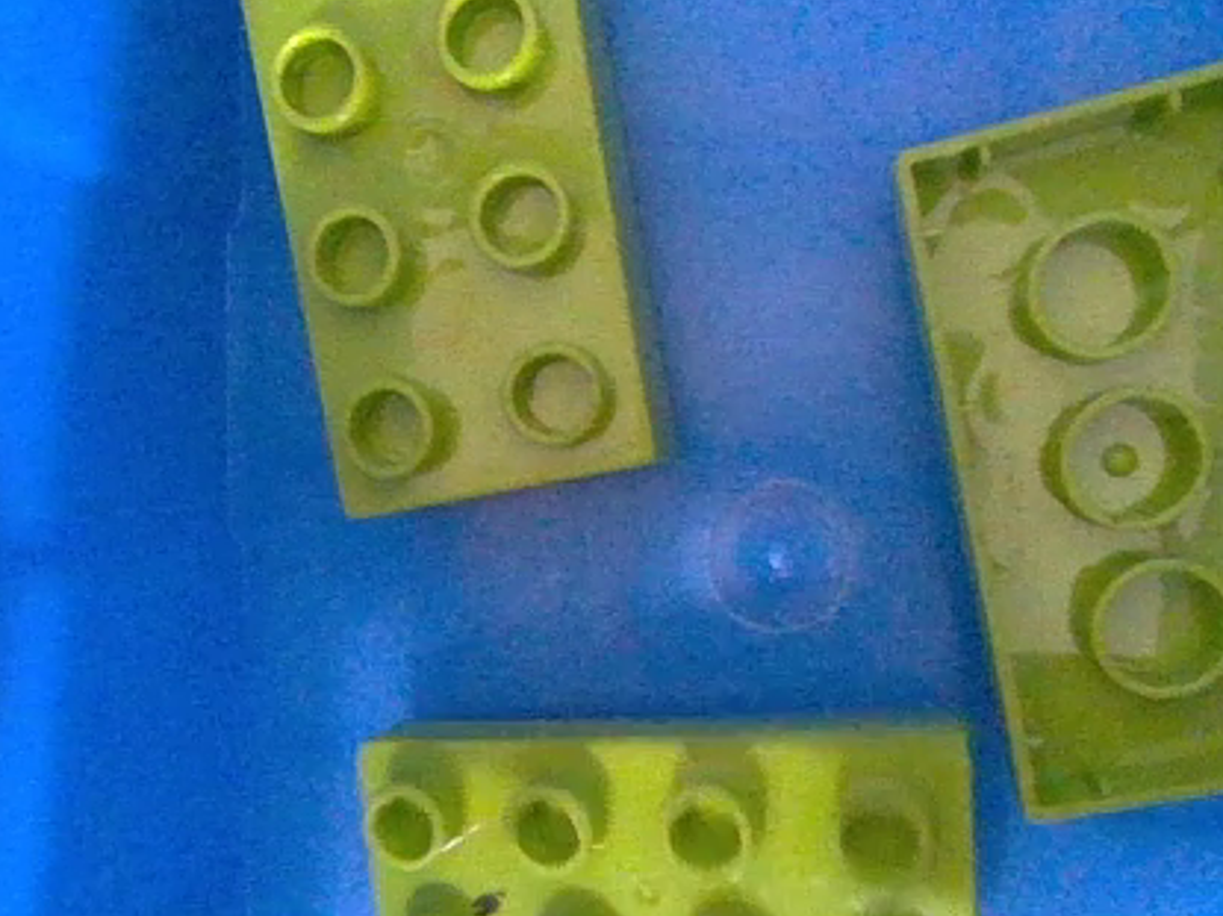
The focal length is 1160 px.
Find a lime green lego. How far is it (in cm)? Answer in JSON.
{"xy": [1106, 245], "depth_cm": 10.4}
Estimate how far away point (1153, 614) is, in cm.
10.8
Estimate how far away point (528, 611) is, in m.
0.132
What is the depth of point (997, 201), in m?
0.106
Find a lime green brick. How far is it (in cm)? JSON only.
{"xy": [732, 885], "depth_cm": 11.5}
